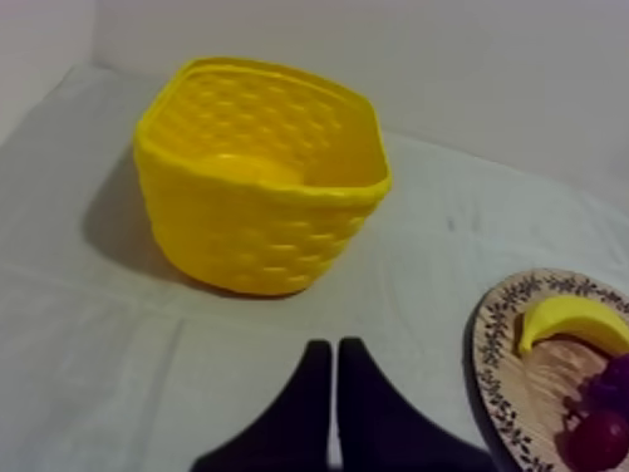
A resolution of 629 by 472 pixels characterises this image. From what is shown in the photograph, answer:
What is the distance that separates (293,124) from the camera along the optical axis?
0.518 m

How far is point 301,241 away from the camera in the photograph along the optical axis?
0.341 metres

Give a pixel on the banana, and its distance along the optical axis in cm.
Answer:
(574, 320), 41.0 cm

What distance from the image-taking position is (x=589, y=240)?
60.0 centimetres

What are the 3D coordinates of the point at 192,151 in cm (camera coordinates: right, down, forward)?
(-12.7, -8.8, 49.2)

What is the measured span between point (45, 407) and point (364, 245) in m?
0.321

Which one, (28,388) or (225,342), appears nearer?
(28,388)

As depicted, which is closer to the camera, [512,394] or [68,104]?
[512,394]

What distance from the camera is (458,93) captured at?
25.74 inches

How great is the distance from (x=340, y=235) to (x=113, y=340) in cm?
18.1

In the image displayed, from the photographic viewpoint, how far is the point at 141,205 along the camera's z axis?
1.443ft

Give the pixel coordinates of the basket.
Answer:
[259, 176]

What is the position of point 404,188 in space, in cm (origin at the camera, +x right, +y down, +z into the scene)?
(10.8, -5.7, 57.7)

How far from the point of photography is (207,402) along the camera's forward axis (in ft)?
0.993

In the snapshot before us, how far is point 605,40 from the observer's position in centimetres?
57.7

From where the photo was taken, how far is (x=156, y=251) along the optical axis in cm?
39.8

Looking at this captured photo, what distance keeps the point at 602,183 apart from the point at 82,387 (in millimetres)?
791

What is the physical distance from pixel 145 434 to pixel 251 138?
1.130 ft

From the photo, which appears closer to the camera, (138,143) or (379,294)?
(138,143)
